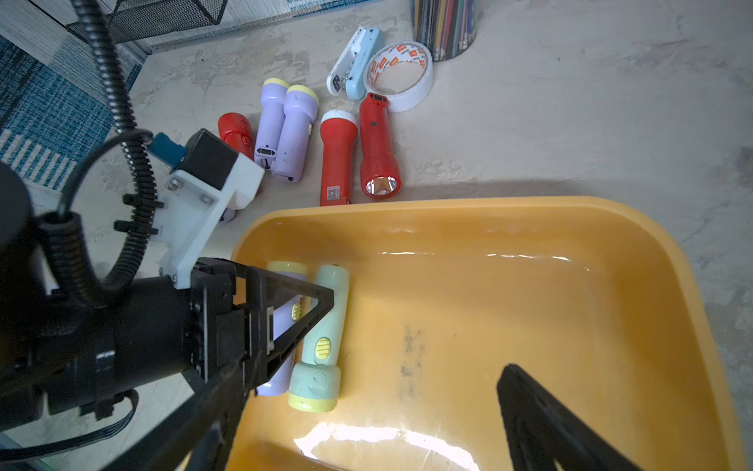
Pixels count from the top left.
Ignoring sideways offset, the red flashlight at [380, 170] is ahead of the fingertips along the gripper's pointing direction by 22.6cm.
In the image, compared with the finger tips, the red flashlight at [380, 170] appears higher.
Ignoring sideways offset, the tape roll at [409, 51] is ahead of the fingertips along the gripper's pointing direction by 36.5cm.
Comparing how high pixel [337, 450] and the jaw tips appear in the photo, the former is lower.
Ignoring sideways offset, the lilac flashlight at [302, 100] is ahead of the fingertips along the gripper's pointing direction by 33.3cm.
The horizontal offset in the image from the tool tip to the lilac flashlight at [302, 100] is 9.8cm to the left.
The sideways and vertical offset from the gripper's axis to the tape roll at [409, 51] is 4.7cm to the right and 13.4cm up.
